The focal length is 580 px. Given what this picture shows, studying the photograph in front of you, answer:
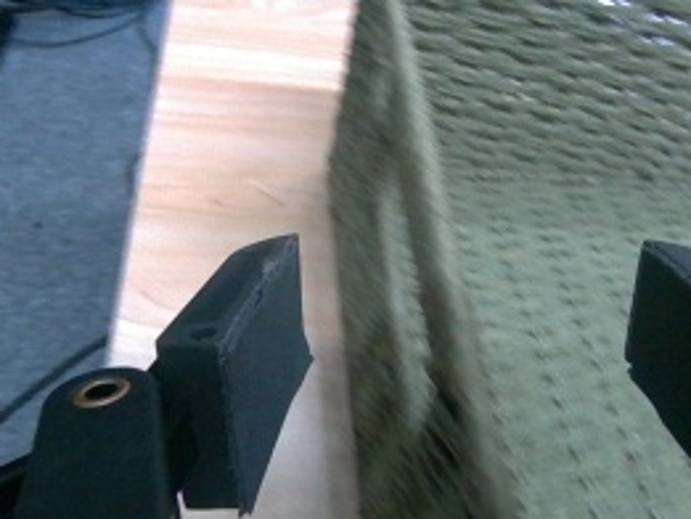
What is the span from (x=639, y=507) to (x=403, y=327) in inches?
4.80

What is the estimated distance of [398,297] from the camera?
0.175 m

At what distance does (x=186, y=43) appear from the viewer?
1.131 ft

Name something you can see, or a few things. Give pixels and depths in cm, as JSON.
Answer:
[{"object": "basket", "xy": [594, 170], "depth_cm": 30.5}, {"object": "tabletop", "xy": [231, 115], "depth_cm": 31.2}]

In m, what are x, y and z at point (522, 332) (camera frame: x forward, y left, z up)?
(0.245, -0.078, -0.032)

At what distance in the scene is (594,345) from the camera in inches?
9.62

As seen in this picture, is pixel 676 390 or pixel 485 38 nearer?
pixel 676 390

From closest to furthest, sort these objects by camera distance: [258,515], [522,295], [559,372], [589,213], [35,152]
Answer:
1. [258,515]
2. [559,372]
3. [522,295]
4. [589,213]
5. [35,152]

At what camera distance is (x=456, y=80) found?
265 mm

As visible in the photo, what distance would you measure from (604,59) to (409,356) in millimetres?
190

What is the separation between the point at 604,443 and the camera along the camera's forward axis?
0.216 metres

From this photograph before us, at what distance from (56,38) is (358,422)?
4.328 feet

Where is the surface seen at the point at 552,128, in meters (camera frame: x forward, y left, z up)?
(0.285, -0.106, 0.068)

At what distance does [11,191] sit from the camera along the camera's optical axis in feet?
3.334

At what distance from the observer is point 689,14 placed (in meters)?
0.248

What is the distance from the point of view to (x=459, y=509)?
0.118 metres

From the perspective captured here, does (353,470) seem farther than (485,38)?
No

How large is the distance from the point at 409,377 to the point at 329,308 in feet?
0.300
